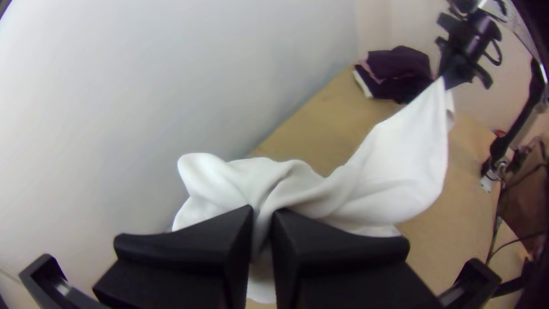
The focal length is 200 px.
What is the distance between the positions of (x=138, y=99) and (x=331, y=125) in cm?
52.5

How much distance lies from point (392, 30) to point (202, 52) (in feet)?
6.158

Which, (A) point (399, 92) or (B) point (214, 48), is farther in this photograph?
(A) point (399, 92)

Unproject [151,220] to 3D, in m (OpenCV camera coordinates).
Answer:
(-0.316, 0.179, 0.488)

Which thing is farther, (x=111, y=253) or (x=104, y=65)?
(x=111, y=253)

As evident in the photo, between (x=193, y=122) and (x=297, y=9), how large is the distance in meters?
0.500

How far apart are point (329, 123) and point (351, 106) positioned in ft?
0.394

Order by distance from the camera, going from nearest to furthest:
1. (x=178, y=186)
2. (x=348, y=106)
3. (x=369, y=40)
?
(x=178, y=186), (x=348, y=106), (x=369, y=40)

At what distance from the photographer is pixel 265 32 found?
1.588 feet

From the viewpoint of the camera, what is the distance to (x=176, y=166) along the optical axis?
485mm

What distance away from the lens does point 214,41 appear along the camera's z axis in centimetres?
40.3

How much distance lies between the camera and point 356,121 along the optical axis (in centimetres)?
55.2

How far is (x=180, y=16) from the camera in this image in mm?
319

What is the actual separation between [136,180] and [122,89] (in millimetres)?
223

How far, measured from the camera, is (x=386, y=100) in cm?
56.7

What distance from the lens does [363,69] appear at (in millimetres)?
589

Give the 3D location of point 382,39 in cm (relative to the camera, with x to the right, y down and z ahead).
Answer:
(96.2, -93.8, 112.8)

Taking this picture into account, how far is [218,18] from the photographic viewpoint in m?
0.377

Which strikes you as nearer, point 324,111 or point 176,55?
point 176,55

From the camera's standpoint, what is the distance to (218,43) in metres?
0.413

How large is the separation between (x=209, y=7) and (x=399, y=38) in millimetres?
1884

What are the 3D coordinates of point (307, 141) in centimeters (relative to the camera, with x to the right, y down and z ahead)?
(13.7, -5.0, 55.8)

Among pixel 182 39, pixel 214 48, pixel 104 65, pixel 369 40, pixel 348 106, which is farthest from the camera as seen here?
pixel 369 40
